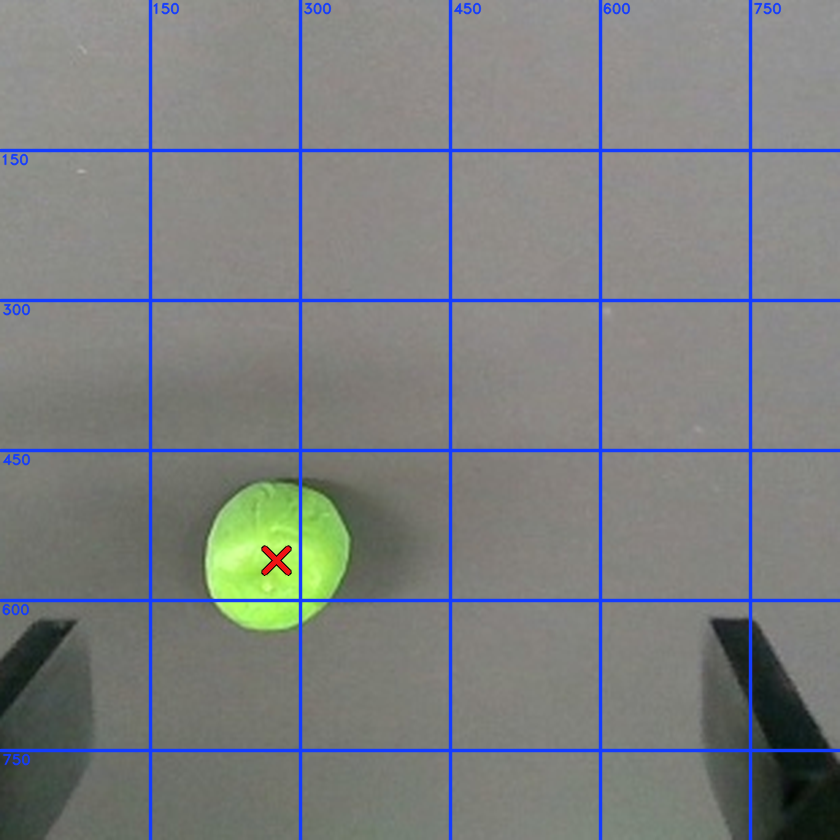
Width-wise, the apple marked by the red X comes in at 0.076 m.
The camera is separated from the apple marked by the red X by 0.539 m.
